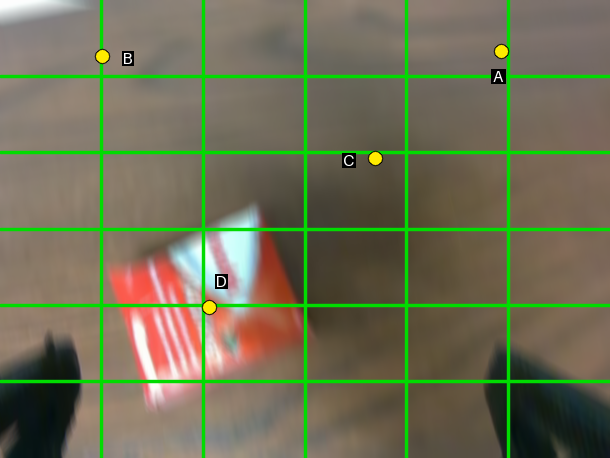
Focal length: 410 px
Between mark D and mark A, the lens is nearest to mark D.
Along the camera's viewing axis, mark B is 30 cm out.
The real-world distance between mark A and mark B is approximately 29 cm.
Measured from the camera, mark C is 27 cm away.
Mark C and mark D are 14 cm apart.
